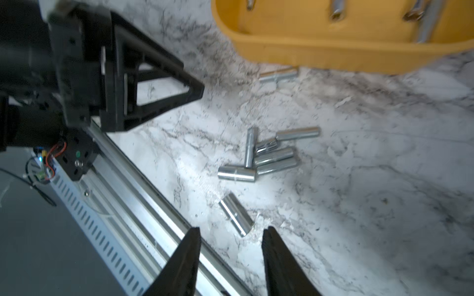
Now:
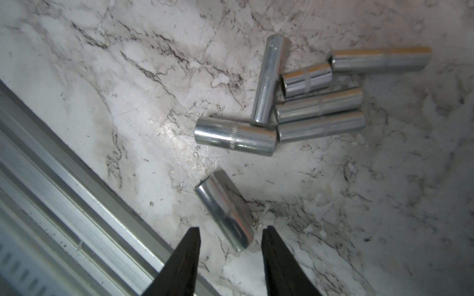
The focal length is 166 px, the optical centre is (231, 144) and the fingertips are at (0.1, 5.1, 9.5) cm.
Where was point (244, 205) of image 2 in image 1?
[246, 213]
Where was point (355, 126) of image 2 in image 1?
[291, 165]
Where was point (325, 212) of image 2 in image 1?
[291, 213]
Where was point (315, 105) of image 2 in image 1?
[272, 156]
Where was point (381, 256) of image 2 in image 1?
[328, 240]
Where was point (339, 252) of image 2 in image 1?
[303, 239]
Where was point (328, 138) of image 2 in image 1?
[284, 172]
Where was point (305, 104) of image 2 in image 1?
[267, 156]
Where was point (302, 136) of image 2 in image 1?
[268, 171]
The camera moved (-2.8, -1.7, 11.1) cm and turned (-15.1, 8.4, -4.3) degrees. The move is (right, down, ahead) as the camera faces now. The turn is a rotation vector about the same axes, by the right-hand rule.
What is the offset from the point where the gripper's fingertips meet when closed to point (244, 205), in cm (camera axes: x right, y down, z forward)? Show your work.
Match in image 1: (246, 213)
Lens distortion: small, but non-square pixels can throw off triangulation
Estimated depth ≈ 11.9 cm
Right of the camera ≈ 0.9 cm
Down from the camera ≈ 4.1 cm
Offset = (right, down, depth) - fingertips = (0.9, 4.1, 11.9) - (0.1, 5.1, 9.5) = (0.8, -1.0, 2.4) cm
If I closed now, would that point be between the fingertips? no
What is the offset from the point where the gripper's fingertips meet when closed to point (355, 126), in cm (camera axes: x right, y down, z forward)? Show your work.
Match in image 1: (291, 165)
Lens distortion: small
Without the rotation = (291, 165) rotated by (15.1, -8.4, 4.3) degrees = (264, 124)
Shift in x = 264 - 355 = -91 px
Pixels from centre = 264 - 231 = 33 px
Depth = (focal length · move right - pixels from centre · move ahead) / shift = (166 · (-2.8) - 33 · 11.1) / (-91) = (-464.8 - 366.3) / (-91) = -831.1 / (-91) = 9.1 cm
Right of the camera = (x - centre x) · depth / focal length = (355 - 231) · 9.1 / 166 = 6.8 cm
Down from the camera = (y - centre y) · depth / focal length = (126 - 144) · 9.1 / 166 = -1.0 cm
Offset = (right, down, depth) - fingertips = (6.8, -1.0, 9.1) - (0.1, 5.1, 9.5) = (6.7, -6.1, -0.4) cm
If I closed now, would that point be between the fingertips? no
